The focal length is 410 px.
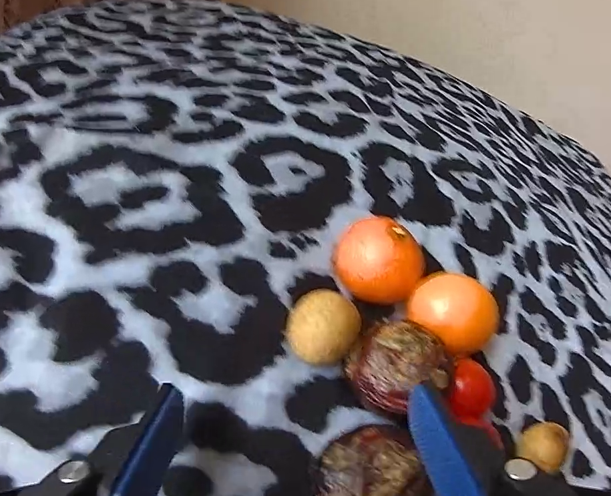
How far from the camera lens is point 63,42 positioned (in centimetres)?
25.7

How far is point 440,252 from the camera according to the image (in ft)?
0.747

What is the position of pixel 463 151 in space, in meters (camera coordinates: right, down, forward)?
(0.135, -0.084, 0.327)

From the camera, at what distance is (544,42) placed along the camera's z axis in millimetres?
810

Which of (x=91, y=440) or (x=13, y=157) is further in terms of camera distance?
(x=13, y=157)

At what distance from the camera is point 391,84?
15.13 inches

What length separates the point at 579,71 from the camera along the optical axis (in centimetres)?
82.8

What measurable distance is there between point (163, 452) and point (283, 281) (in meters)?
0.100

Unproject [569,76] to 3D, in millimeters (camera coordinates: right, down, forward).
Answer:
(686, -463, 845)

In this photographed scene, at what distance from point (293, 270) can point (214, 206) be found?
5.0cm

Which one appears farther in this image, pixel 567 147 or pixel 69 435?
pixel 567 147

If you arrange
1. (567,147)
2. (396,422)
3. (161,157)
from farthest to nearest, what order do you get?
(567,147) → (161,157) → (396,422)

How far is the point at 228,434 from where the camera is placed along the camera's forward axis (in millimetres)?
126

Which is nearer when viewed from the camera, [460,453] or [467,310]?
[460,453]

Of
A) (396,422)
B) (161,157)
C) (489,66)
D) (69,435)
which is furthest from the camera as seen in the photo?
(489,66)

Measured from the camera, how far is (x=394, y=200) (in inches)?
9.54

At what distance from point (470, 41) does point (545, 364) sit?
0.920m

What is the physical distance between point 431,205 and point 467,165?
3.38 inches

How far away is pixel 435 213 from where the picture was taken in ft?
0.816

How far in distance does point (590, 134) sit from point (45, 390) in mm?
1258

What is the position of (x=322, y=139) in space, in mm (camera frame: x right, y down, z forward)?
(11, -69, 257)

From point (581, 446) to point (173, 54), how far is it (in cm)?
39.1

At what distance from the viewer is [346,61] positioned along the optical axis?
383 mm
